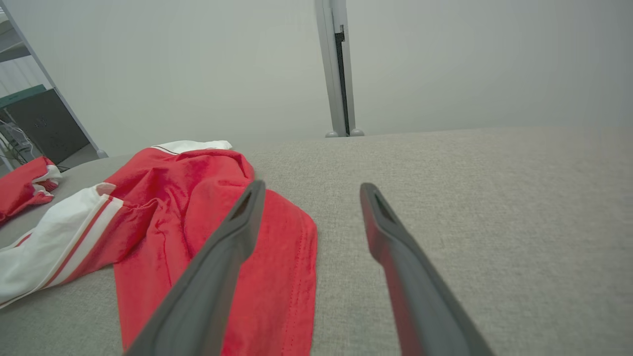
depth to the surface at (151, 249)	19.2 centimetres
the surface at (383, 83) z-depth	57.5 centimetres
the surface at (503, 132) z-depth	31.8 centimetres
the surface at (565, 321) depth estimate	12.8 centimetres
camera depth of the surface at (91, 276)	21.4 centimetres
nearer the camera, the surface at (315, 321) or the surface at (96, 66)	the surface at (315, 321)
